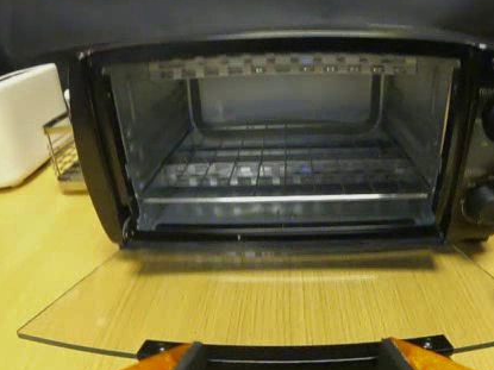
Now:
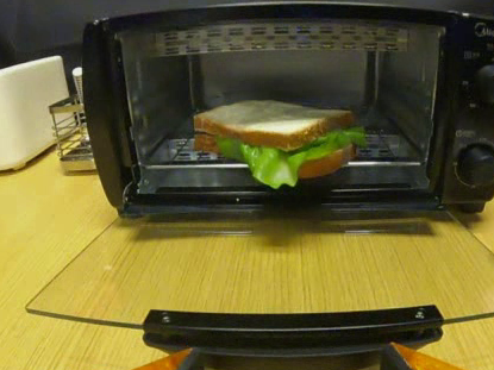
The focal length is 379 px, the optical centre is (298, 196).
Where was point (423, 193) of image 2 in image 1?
[428, 228]
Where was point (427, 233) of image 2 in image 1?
[430, 268]
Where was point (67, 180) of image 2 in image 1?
[66, 200]
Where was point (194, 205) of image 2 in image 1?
[195, 241]
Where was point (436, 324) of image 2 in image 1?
out of view
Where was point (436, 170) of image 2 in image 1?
[442, 206]
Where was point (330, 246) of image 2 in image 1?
[332, 283]
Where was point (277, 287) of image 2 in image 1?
[280, 329]
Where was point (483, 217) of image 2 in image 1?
[488, 247]
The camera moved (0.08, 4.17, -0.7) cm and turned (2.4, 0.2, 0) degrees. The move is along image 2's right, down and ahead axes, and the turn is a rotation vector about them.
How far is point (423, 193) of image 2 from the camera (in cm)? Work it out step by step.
Match in image 1: (428, 228)
Lens distortion: too large to triangulate
Depth: about 28.8 cm
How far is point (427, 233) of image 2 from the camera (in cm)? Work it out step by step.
Match in image 1: (430, 268)
Lens distortion: too large to triangulate
Depth: about 28.7 cm
